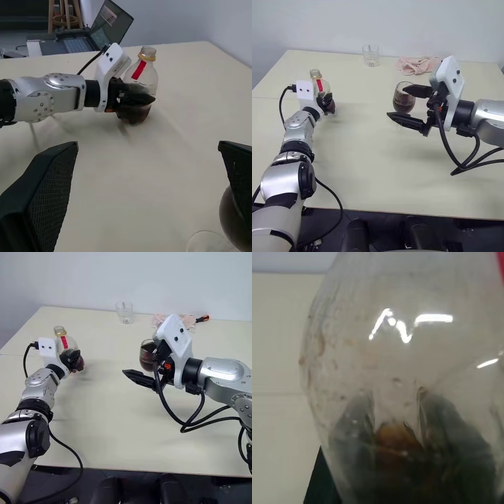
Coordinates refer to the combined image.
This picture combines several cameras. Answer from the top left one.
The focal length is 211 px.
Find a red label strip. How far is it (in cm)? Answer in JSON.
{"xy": [139, 70], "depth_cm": 37.5}
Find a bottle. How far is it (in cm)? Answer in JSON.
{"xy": [140, 86], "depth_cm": 38.2}
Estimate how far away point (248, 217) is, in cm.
7.9
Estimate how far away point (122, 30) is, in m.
0.89
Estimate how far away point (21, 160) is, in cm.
34.2
